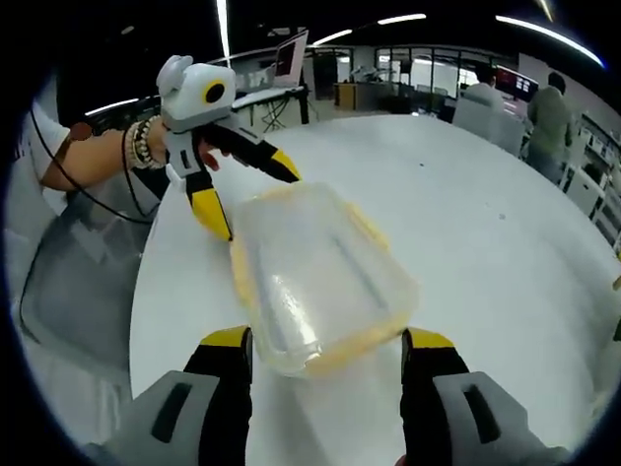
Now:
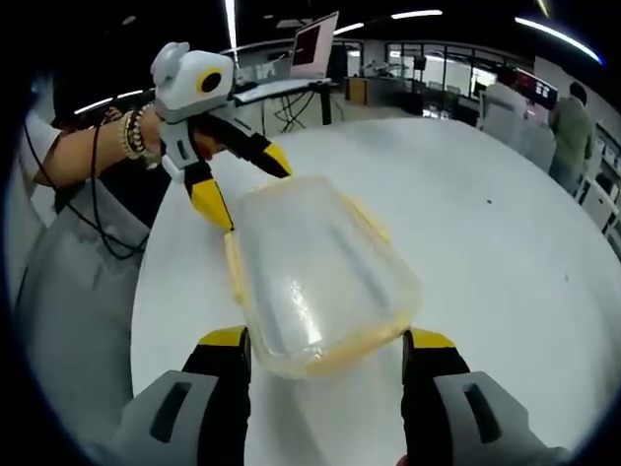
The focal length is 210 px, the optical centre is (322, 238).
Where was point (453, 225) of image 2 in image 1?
[379, 178]
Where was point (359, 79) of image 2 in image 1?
[348, 85]
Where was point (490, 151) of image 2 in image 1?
[447, 135]
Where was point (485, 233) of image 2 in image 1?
[408, 182]
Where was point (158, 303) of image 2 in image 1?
[166, 235]
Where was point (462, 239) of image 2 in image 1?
[384, 185]
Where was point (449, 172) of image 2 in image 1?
[392, 149]
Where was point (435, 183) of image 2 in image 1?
[374, 156]
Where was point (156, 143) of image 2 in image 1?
moved
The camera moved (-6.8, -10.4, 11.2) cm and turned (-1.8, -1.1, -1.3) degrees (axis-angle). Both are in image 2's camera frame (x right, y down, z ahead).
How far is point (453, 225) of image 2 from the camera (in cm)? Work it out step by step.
Same point in image 1: (379, 178)
Lens distortion: too large to triangulate
Depth ≈ 25.3 cm
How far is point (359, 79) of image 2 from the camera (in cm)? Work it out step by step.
Same point in image 1: (348, 85)
Lens distortion: too large to triangulate
Depth ≈ 378.9 cm
